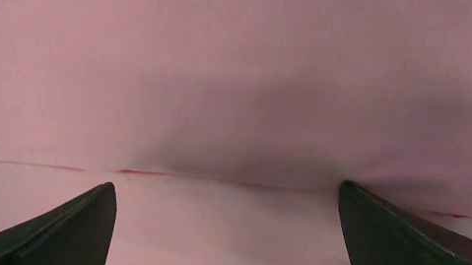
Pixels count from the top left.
**Question:** How far must you still advance to be level with the pink t-shirt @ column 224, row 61? Spell it out.
**Answer:** Three centimetres

